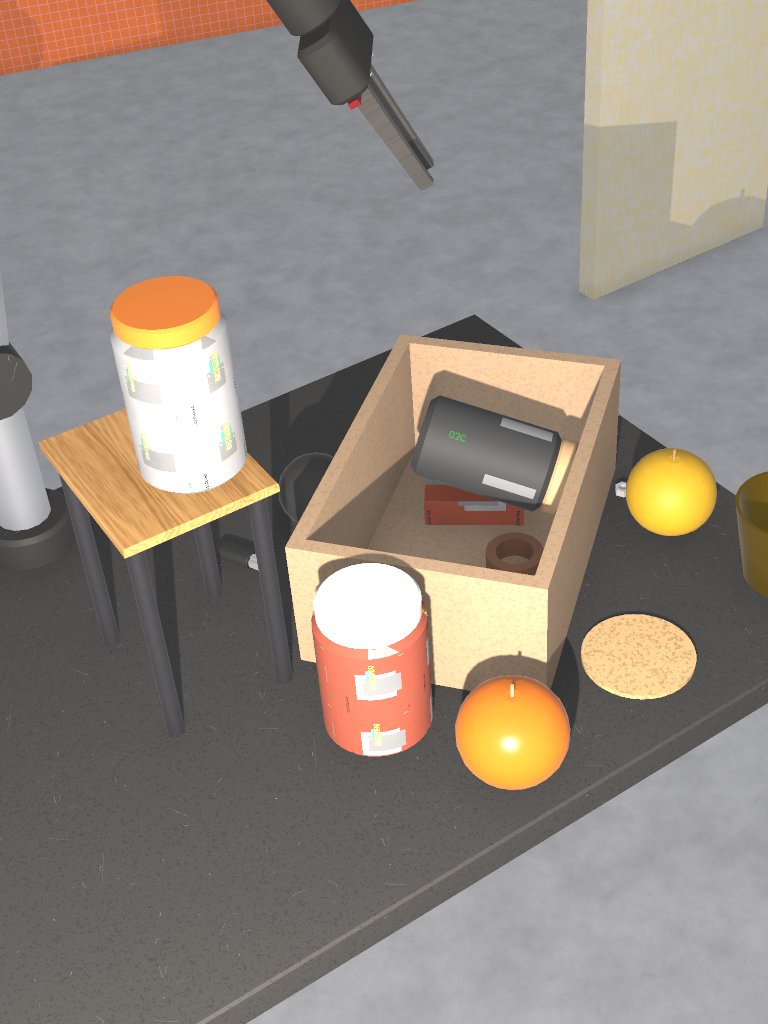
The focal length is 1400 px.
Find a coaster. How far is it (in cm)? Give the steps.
Location: (638, 656)
Opposite edges: (581, 656), (695, 656)
Span in the image = 695 - 581 = 114 px
Real span ≈ 8.8 cm
Distance from the camera = focal length · real span / span in the image = 1400 · 8.8 / 114 = 108.1 cm
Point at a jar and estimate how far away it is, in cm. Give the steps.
Location: (178, 383)
Opposite edges: (158, 277), (200, 491)
Span in the image = √((200 - 158)² + (491 - 277)²) = 218 px
Real span ≈ 14.7 cm
Distance from the camera = focal length · real span / span in the image = 1400 · 14.7 / 218 = 94.4 cm
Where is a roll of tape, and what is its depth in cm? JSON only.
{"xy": [514, 548], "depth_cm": 119.7}
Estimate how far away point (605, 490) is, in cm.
124.1
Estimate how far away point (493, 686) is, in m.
0.991
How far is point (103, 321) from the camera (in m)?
2.849
